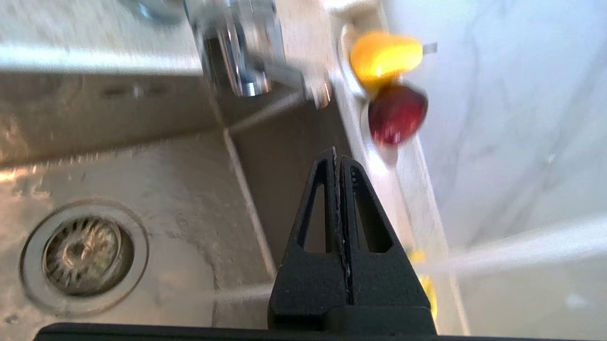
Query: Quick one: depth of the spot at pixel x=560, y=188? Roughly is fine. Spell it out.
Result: four hundred twenty-nine millimetres
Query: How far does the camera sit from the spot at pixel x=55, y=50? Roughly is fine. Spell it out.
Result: one hundred fifty-three millimetres
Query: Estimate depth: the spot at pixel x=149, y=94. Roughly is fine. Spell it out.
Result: two hundred thirty-four millimetres
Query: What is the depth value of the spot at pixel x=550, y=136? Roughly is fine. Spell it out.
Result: four hundred twenty-two millimetres
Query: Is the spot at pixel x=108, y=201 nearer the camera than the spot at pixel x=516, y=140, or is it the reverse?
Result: the spot at pixel x=108, y=201
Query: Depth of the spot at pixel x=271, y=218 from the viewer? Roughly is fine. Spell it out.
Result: five hundred twenty-nine millimetres
